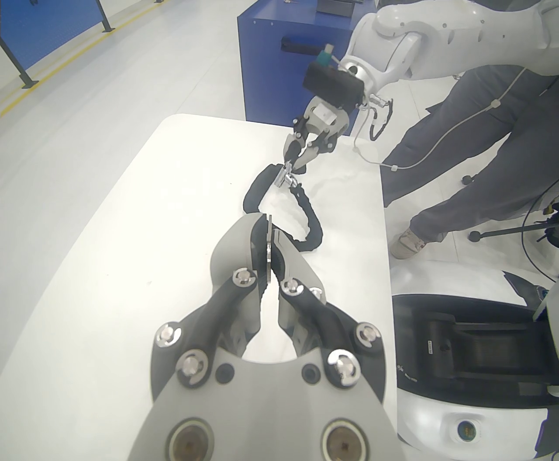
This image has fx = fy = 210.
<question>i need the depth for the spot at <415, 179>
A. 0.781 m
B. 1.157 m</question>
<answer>A</answer>
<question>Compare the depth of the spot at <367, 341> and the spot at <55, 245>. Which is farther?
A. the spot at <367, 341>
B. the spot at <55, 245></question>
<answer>B</answer>
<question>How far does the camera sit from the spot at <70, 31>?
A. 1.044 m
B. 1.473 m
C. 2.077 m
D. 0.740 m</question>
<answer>C</answer>
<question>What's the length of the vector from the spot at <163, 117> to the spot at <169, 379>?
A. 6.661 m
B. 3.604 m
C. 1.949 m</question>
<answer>C</answer>
